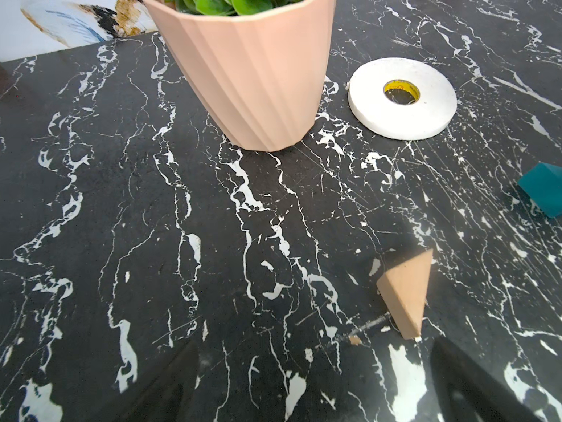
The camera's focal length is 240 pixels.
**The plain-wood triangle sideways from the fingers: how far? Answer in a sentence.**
The lateral shift required before the jaws line up with the plain-wood triangle is 58 millimeters right.

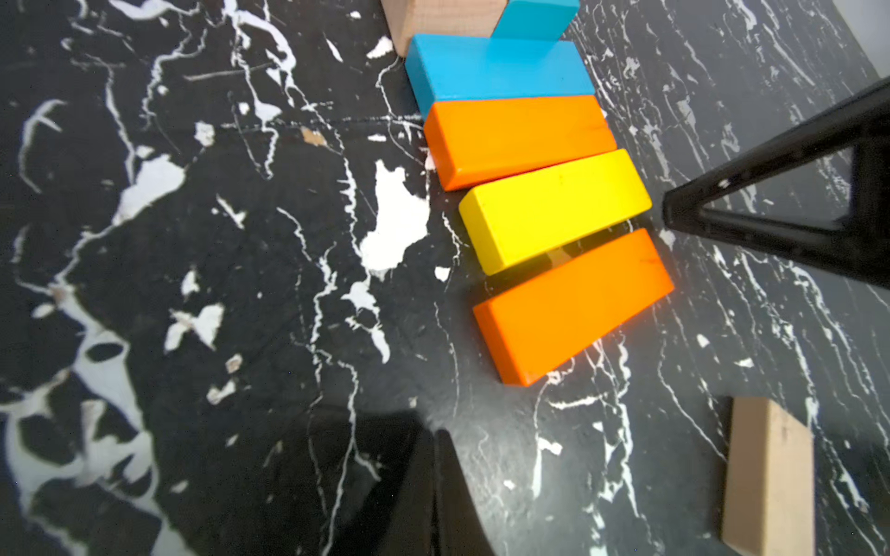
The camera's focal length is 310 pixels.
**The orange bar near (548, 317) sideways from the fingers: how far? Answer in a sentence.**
The lateral shift required before the jaws line up with the orange bar near (548, 317) is 40 millimeters right.

